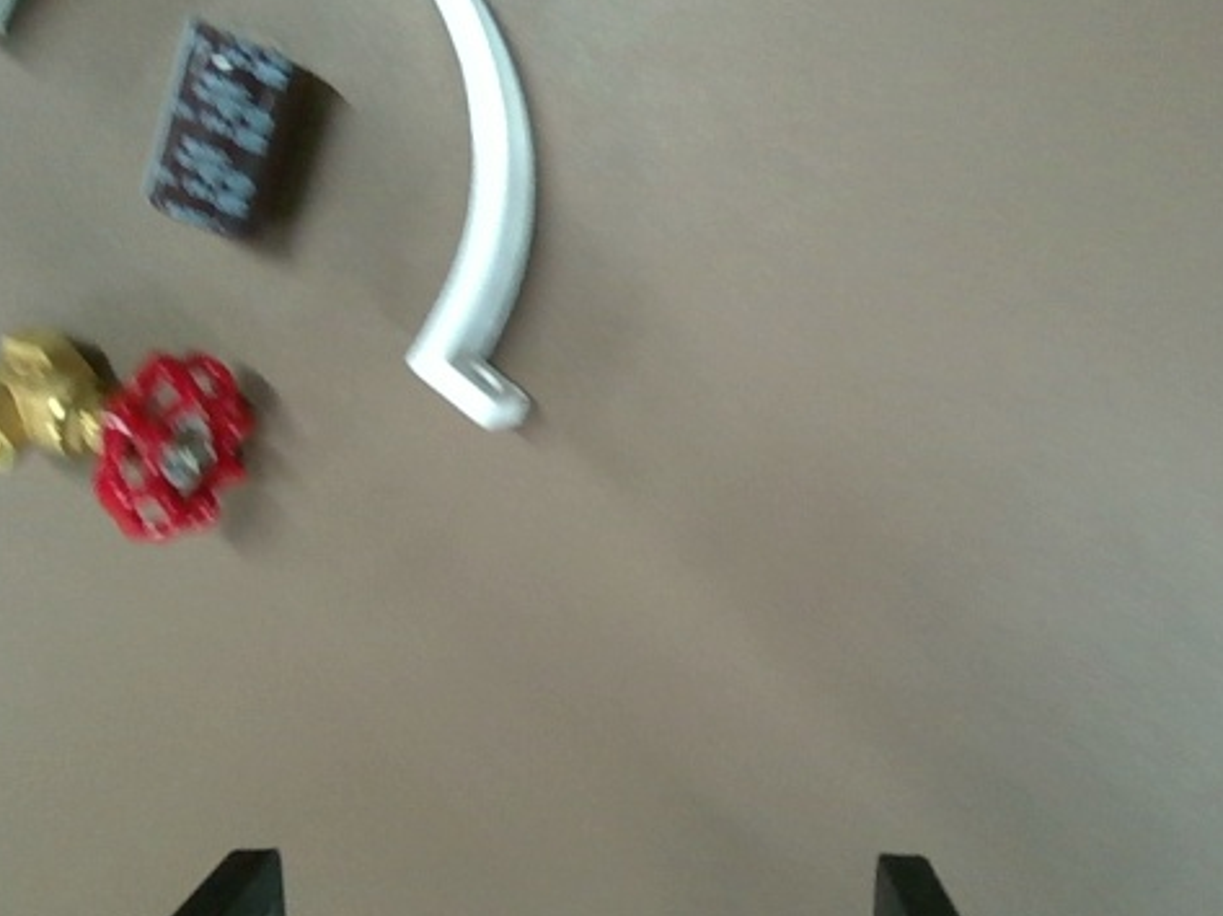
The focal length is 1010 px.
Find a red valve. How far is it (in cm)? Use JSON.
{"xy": [182, 420], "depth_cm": 25.8}
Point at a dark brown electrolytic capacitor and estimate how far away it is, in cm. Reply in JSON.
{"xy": [233, 97], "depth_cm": 24.3}
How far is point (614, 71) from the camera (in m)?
0.255
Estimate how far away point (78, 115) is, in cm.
27.6
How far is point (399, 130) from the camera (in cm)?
26.6
